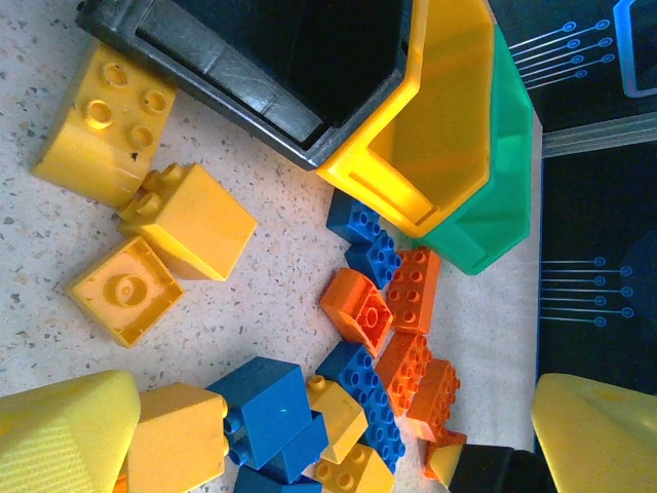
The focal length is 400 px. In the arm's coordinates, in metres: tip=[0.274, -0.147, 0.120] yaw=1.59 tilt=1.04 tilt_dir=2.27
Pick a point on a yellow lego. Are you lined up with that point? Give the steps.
Yellow lego: at (99, 149)
Going straight down, the gripper lands at: (133, 350)
Error right in the image ≈ -0.020 m
Error up in the image ≈ 0.073 m
Image right, in the arm's axes = (cos(yaw), sin(yaw)) = (cos(1.59), sin(1.59)) = (-0.019, 1.000)
Image up, in the arm's axes = (-sin(yaw), cos(yaw)) = (-1.000, -0.019)
Move = error right × image right + error up × image up = -0.020 × (-0.019, 1.000) + 0.073 × (-1.000, -0.019) = (-0.073, -0.021) m
New position = tip + move = (0.274, -0.147) + (-0.073, -0.021) = (0.201, -0.168) m
Distance to move = √((-0.073)² + (-0.021)²) = 0.076 m
Lined up (within 0.02 m)? 0.076 ≥ 0.02, so no
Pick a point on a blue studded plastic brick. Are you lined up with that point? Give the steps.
Blue studded plastic brick: at (352, 220)
Going straight down, the gripper lands at: (133, 350)
Error right in the image ≈ 0.134 m
Error up in the image ≈ 0.067 m
Image right, in the arm's axes = (cos(yaw), sin(yaw)) = (cos(1.59), sin(1.59)) = (-0.019, 1.000)
Image up, in the arm's axes = (-sin(yaw), cos(yaw)) = (-1.000, -0.019)
Move = error right × image right + error up × image up = 0.134 × (-0.019, 1.000) + 0.067 × (-1.000, -0.019) = (-0.070, 0.133) m
New position = tip + move = (0.274, -0.147) + (-0.070, 0.133) = (0.204, -0.014) m
Distance to move = √((-0.070)² + 0.133²) = 0.150 m
Lined up (within 0.02 m)? 0.150 ≥ 0.02, so no
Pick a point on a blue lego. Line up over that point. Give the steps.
Blue lego: at (263, 392)
Going straight down, the gripper lands at: (133, 350)
Error right in the image ≈ 0.051 m
Error up in the image ≈ -0.023 m
Image right, in the arm's axes = (cos(yaw), sin(yaw)) = (cos(1.59), sin(1.59)) = (-0.019, 1.000)
Image up, in the arm's axes = (-sin(yaw), cos(yaw)) = (-1.000, -0.019)
Move = error right × image right + error up × image up = 0.051 × (-0.019, 1.000) + (-0.023) × (-1.000, -0.019) = (0.022, 0.051) m
New position = tip + move = (0.274, -0.147) + (0.022, 0.051) = (0.296, -0.096) m
Distance to move = √(0.022² + 0.051²) = 0.056 m
Already lined up (within 0.02 m)? 0.056 ≥ 0.02, so no
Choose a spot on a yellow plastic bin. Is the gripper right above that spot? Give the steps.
Yellow plastic bin: at (416, 159)
Going straight down, the gripper lands at: (133, 350)
Error right in the image ≈ 0.207 m
Error up in the image ≈ 0.124 m
Image right, in the arm's axes = (cos(yaw), sin(yaw)) = (cos(1.59), sin(1.59)) = (-0.019, 1.000)
Image up, in the arm's axes = (-sin(yaw), cos(yaw)) = (-1.000, -0.019)
Move = error right × image right + error up × image up = 0.207 × (-0.019, 1.000) + 0.124 × (-1.000, -0.019) = (-0.128, 0.205) m
New position = tip + move = (0.274, -0.147) + (-0.128, 0.205) = (0.146, 0.058) m
Distance to move = √((-0.128)² + 0.205²) = 0.242 m
Lined up (within 0.02 m)? 0.242 ≥ 0.02, so no
